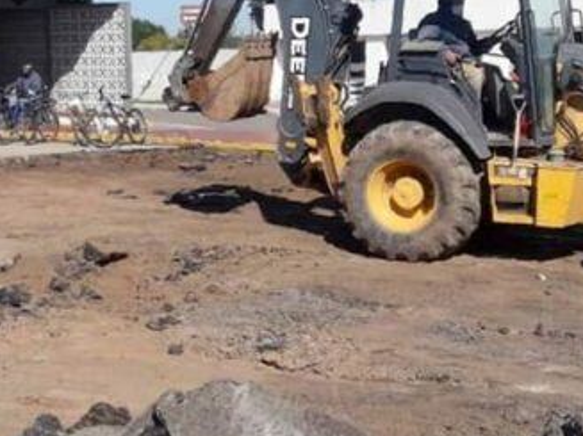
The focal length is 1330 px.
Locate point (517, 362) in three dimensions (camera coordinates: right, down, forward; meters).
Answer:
(1.42, 0.91, 8.47)

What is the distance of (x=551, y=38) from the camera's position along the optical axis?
37.5ft

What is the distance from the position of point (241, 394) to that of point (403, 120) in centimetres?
632

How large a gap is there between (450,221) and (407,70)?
1479 mm

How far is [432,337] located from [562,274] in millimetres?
2479

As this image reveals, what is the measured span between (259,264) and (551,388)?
4.05 metres

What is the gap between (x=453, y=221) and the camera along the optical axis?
448 inches

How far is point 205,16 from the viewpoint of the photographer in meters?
13.5

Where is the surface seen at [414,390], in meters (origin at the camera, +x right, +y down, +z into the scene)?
(0.71, 1.00, 7.75)

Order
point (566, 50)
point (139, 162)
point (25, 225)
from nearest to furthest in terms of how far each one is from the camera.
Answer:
point (566, 50) < point (25, 225) < point (139, 162)

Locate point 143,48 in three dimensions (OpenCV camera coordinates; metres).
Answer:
(-7.10, -8.13, 63.70)

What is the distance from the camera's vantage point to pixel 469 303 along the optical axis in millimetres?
10126

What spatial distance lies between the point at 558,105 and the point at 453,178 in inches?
42.0

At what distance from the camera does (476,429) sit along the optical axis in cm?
680

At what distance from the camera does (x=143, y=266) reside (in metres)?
11.4

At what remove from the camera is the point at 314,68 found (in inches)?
506

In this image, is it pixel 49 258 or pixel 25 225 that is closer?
pixel 49 258

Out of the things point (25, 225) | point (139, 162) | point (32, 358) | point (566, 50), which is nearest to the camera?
point (32, 358)

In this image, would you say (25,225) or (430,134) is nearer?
(430,134)

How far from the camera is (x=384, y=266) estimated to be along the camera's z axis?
11524mm

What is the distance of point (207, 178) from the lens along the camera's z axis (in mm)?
18287

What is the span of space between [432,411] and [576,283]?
404 cm
